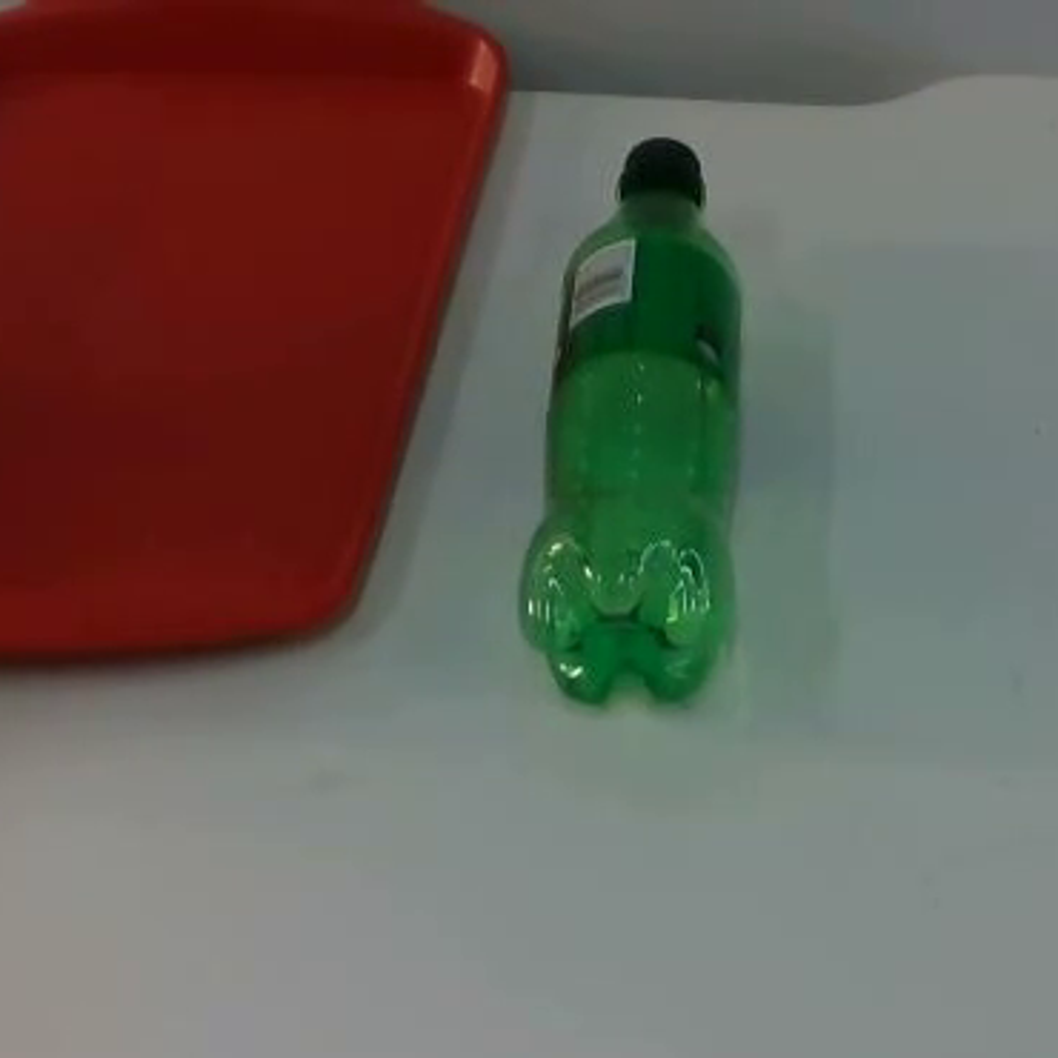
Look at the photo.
depth at the labelled green bottle = 19 inches
object width the labelled green bottle = 2 inches
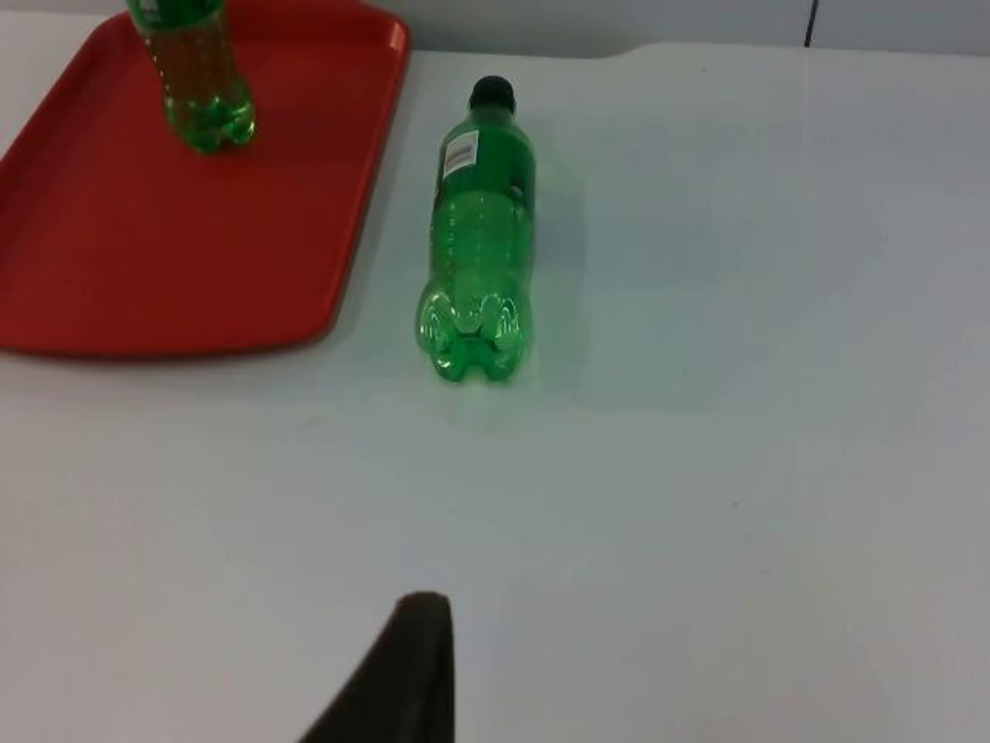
depth at the tray = 23 inches
object width the bottle near (475, 316) = 2 inches
